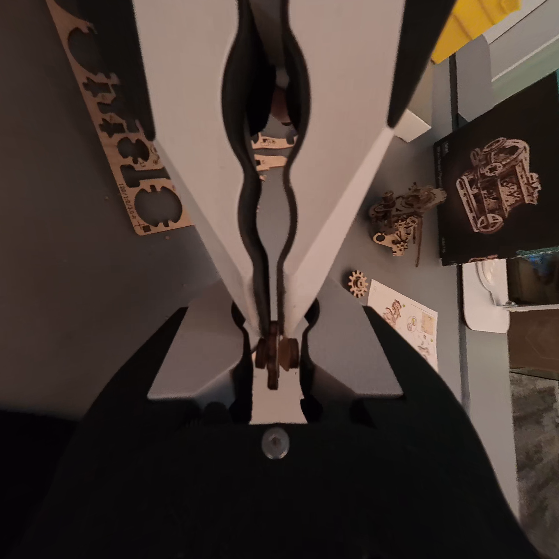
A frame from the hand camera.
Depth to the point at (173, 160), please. approximately 60 mm
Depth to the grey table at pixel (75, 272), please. approximately 146 mm
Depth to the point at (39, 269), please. approximately 138 mm
